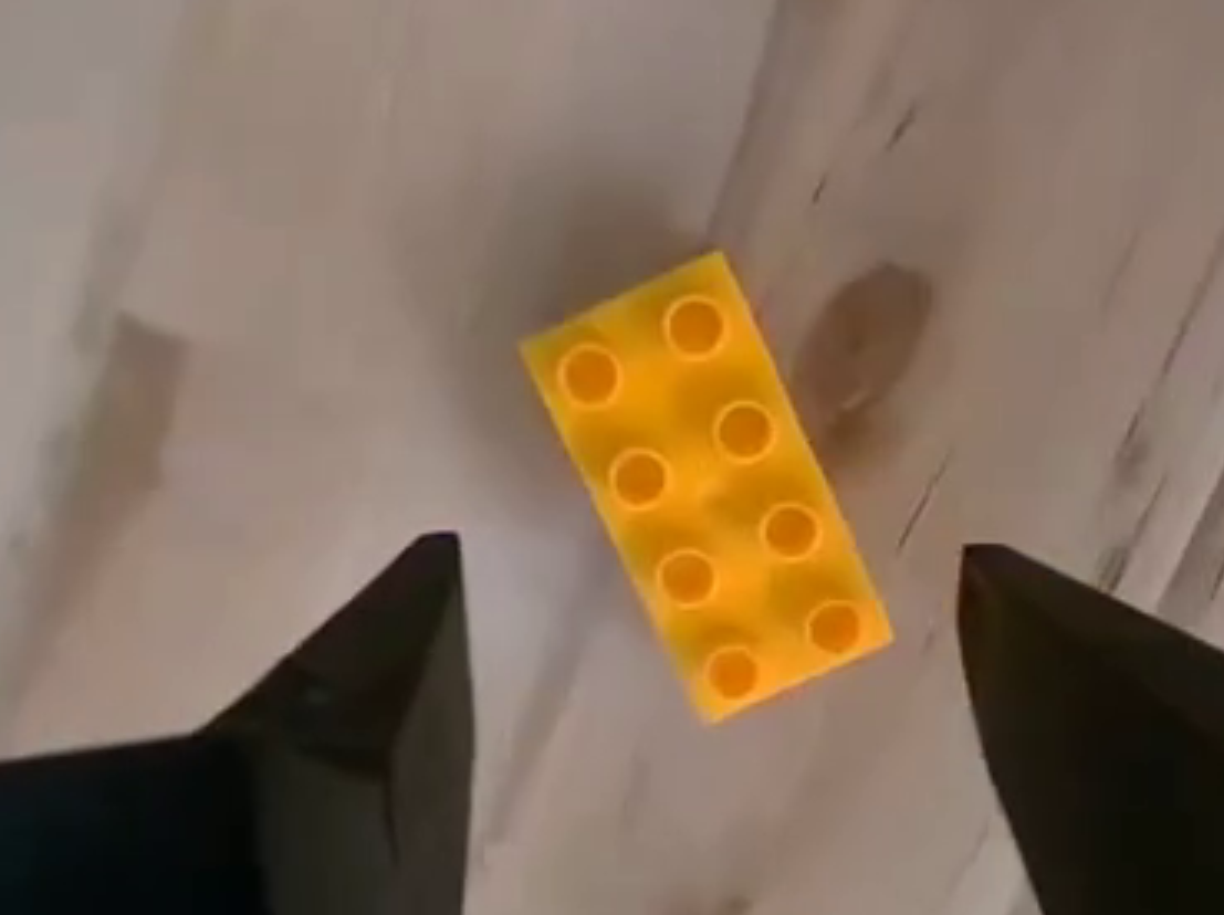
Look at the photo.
The physical width of the yellow block comes out to 3.1cm.
In camera coordinates, the yellow block has a depth of 15.5cm.
The span of the yellow block along its longest direction is 6.3cm.
